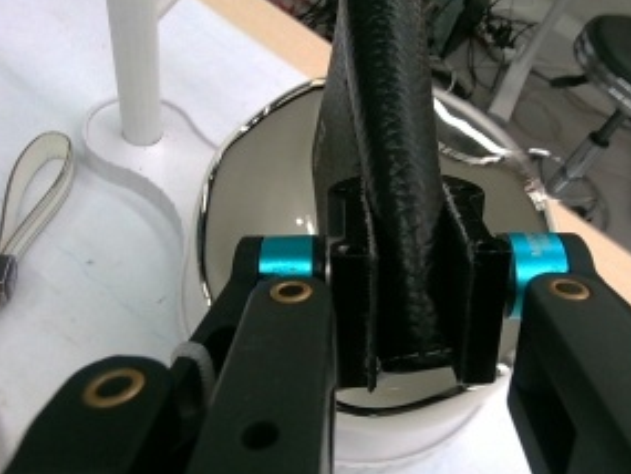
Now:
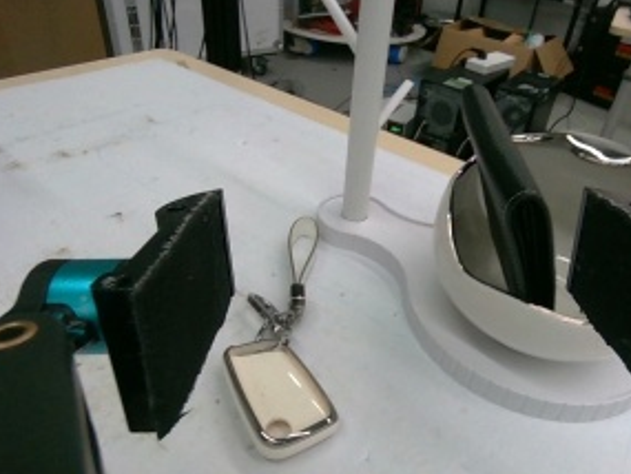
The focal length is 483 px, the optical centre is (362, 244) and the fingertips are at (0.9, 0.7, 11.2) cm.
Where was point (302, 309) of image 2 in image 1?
[2, 293]
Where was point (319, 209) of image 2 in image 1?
[90, 117]
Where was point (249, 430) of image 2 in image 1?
out of view
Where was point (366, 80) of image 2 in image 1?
out of view
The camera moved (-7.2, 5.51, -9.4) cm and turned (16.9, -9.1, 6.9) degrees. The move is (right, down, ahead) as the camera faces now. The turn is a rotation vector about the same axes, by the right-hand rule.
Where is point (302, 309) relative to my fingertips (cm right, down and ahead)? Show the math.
Match in image 1: (2, 293)
Lens distortion: small
Without the rotation = (2, 293) rotated by (-16.9, 9.1, -6.9) degrees = (102, 472)
Disparity in x = 102 − 302 = -200 px
Pixels from centre = 102 − 362 = -260 px
Depth = (focal length × move right − pixels from centre × move ahead) ÷ disparity = (483 × (-7.2) − (-260) × (-9.4)) ÷ (-200) = (-3477.6 − 2444) ÷ (-200) = -5921.6 ÷ (-200) = 29.6 cm
Right of the camera = (x − centre x) × depth ÷ focal length = (302 − 362) × 29.6 ÷ 483 = -3.7 cm
Down from the camera = (y − centre y) × depth ÷ focal length = (309 − 244) × 29.6 ÷ 483 = 4.0 cm
From the fingertips = (right, down, depth) − fingertips = (-3.7, 4.0, 29.6) − (0.9, 0.7, 11.2) = (-4.6, 3.3, 18.4) cm
Is that point where the fingertips would close? no
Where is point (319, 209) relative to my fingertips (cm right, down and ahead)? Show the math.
Match in image 1: (90, 117)
Lens distortion: small
Without the rotation = (90, 117) rotated by (-16.9, 9.1, -6.9) degrees = (185, 292)
Disparity in x = 185 − 319 = -134 px
Pixels from centre = 185 − 362 = -177 px
Depth = (focal length × move right − pixels from centre × move ahead) ÷ disparity = (483 × (-7.2) − (-177) × (-9.4)) ÷ (-134) = (-3477.6 − 1663.8) ÷ (-134) = -5141.4 ÷ (-134) = 38.4 cm
Right of the camera = (x − centre x) × depth ÷ focal length = (319 − 362) × 38.4 ÷ 483 = -3.4 cm
Down from the camera = (y − centre y) × depth ÷ focal length = (209 − 244) × 38.4 ÷ 483 = -2.8 cm
From the fingertips = (right, down, depth) − fingertips = (-3.4, -2.8, 38.4) − (0.9, 0.7, 11.2) = (-4.3, -3.5, 27.2) cm
Is that point where the fingertips would close? no
